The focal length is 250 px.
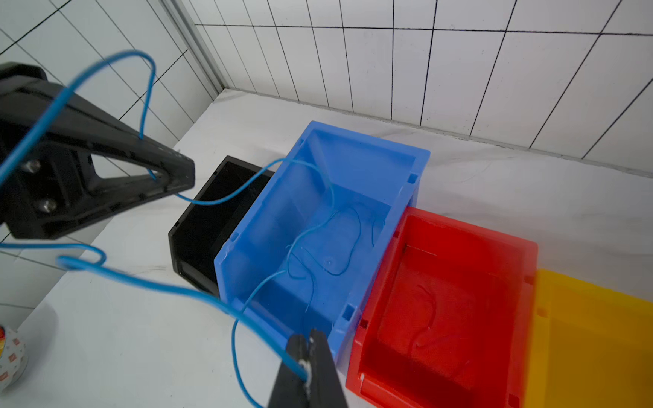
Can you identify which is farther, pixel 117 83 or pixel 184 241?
pixel 117 83

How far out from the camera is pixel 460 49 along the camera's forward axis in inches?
13.21

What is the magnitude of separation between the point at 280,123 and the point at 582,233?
47.6 cm

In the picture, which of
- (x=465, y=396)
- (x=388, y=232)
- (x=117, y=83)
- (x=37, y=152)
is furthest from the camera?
(x=117, y=83)

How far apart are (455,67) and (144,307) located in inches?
22.30

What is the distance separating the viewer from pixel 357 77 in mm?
445

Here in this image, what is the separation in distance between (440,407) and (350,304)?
0.148 metres

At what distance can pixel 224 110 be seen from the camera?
591 mm

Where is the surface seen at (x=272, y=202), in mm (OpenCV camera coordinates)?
(-67, -2, 302)

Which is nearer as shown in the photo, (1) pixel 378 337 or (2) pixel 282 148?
(1) pixel 378 337

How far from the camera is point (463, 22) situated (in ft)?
1.026

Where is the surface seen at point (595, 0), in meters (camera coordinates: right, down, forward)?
(0.246, -0.175, 0.253)

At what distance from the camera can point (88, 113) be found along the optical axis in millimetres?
104

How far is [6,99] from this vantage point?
8.2cm

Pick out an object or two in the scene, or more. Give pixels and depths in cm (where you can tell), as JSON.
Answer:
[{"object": "blue cable", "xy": [163, 285]}, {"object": "red bin", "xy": [464, 227], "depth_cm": 25.9}]

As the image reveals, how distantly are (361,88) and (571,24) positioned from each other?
262 millimetres

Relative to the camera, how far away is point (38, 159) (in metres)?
0.089

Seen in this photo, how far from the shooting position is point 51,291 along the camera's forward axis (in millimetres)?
438
